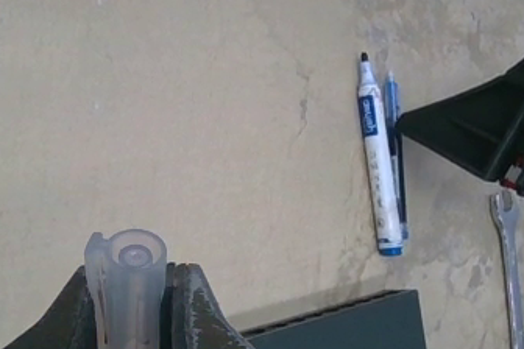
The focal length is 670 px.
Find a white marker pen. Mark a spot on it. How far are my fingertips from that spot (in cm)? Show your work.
Where the fingertips would meet: pixel (144, 273), depth ≈ 14.8 cm
White marker pen: pixel (370, 91), depth ≈ 45.2 cm
Forward = object depth - fingertip depth = 45.2 - 14.8 = 30.4 cm
Right of the fingertips ≈ 13.6 cm
Down from the fingertips ≈ -7.3 cm
Total distance = √(forward² + right² + down²) = √(30.4² + 13.6² + (-7.3)²) = 34.1 cm
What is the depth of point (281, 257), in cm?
39.7
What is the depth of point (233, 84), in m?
0.395
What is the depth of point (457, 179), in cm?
51.6
